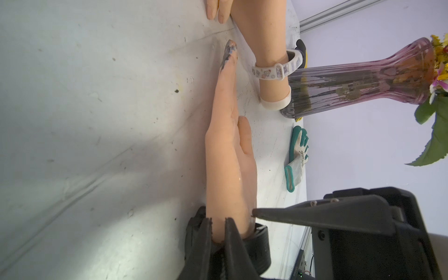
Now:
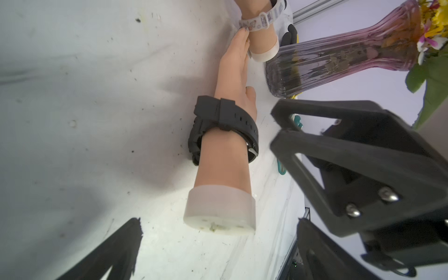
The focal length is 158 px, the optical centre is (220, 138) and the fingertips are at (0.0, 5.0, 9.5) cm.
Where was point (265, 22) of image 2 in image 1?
[280, 74]
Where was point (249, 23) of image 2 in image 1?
[262, 72]
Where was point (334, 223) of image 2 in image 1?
out of view
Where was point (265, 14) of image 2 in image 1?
[281, 66]
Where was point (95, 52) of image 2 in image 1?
[145, 138]
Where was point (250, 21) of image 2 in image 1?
[265, 69]
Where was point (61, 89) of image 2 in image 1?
[121, 184]
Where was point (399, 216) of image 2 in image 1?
out of view
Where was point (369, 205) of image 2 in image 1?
out of view
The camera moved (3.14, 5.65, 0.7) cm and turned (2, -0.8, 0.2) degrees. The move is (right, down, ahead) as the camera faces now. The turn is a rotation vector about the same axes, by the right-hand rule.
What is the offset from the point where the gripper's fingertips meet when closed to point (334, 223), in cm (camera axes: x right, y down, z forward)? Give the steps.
Match in image 1: out of view, so can't triangulate
Depth by eye: about 10.9 cm
Right of the camera: about 7.9 cm
Down from the camera: about 5.6 cm
From the fingertips = (right, down, depth) - fingertips = (7.9, 5.6, 10.9) - (0.0, 5.0, 9.5) = (7.9, 0.6, 1.4) cm
Would the fingertips close on that exact spot? no
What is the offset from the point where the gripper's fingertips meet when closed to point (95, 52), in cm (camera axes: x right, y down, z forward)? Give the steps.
Match in image 1: (145, 138)
Lens distortion: small
With the camera's turn undone = (145, 138) rotated by (-2, 0.8, -0.2) degrees = (148, 144)
Disparity in y = 144 - 52 = 92 px
Pixels from centre = 144 - 138 = 6 px
Depth = (focal length * move down - pixels from centre * move ahead) / disparity = (158 * 5.65 - 6 * 0.7) / 92 = (892.7 - 4.2) / 92 = 888.5 / 92 = 9.7 cm
Right of the camera: about -7.7 cm
Down from the camera: about -4.9 cm
From the fingertips = (right, down, depth) - fingertips = (-7.7, -4.9, 9.7) - (0.0, 5.0, 9.5) = (-7.7, -9.9, 0.2) cm
Would the fingertips close on that exact spot? no
